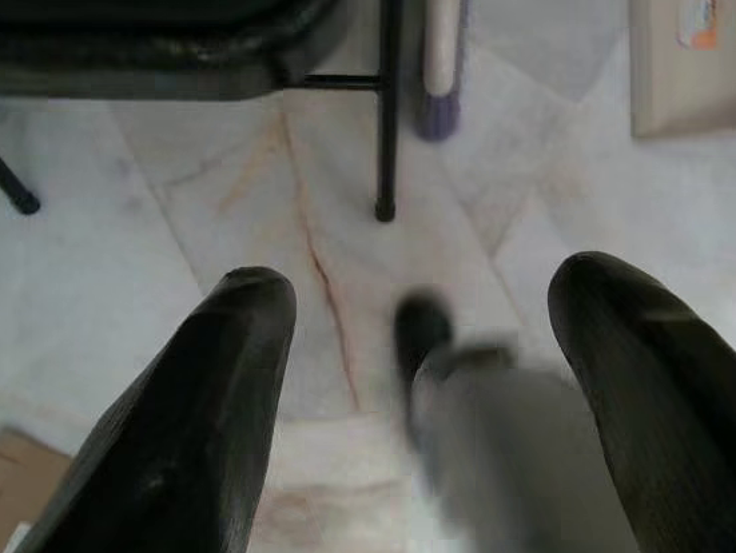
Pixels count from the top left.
What's nearer the camera in this picture, the chair leg seen at (385,102) or point (251,235)?
Should be the chair leg seen at (385,102).
How far is point (370,189) from where the picture was taken? Use millimeters.
Close to 636 millimeters.
Tell me the distance between the camera and point (130,255). Use millimeters.
Roughly 644 millimeters from the viewpoint.
